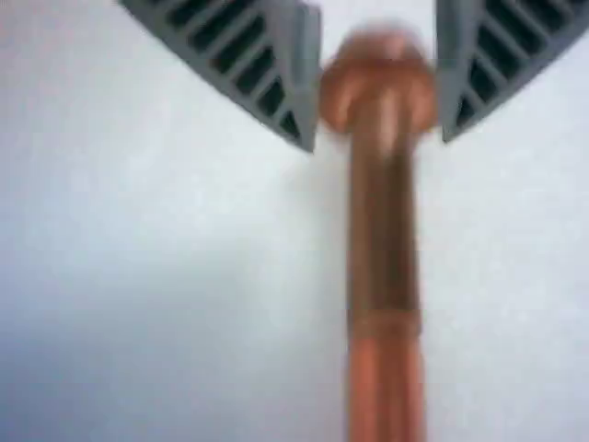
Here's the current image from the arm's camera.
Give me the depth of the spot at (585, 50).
roughly 119 mm
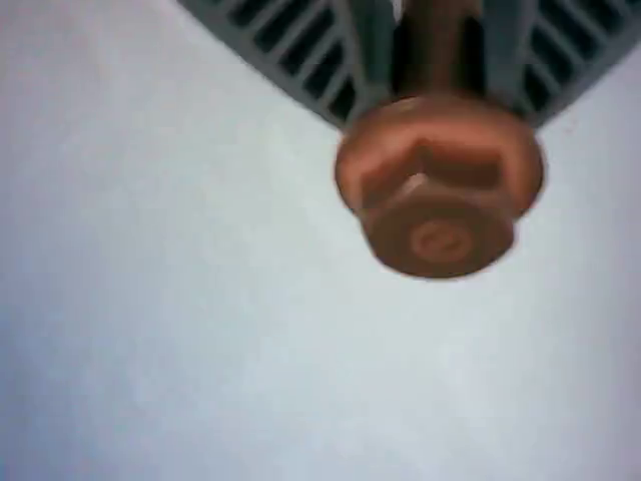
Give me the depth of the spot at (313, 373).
roughly 257 mm
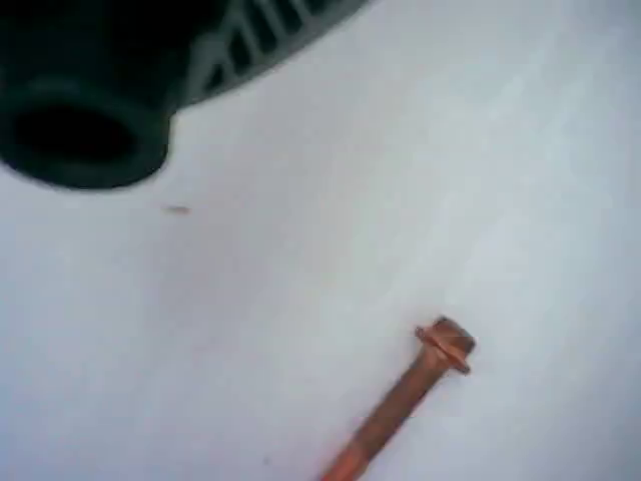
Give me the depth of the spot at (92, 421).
roughly 271 mm
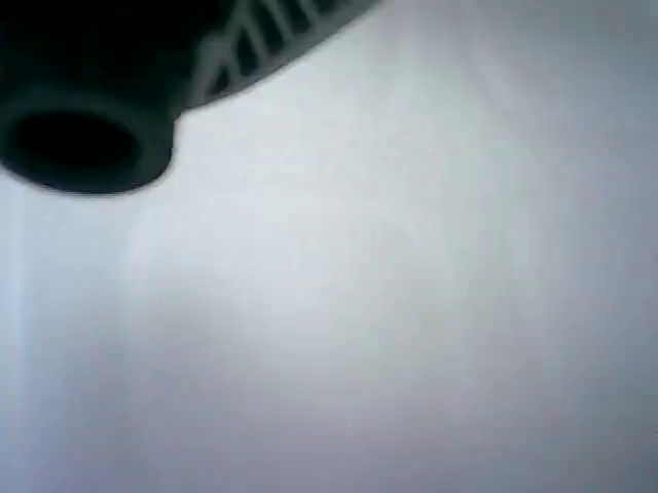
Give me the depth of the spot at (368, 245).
roughly 184 mm
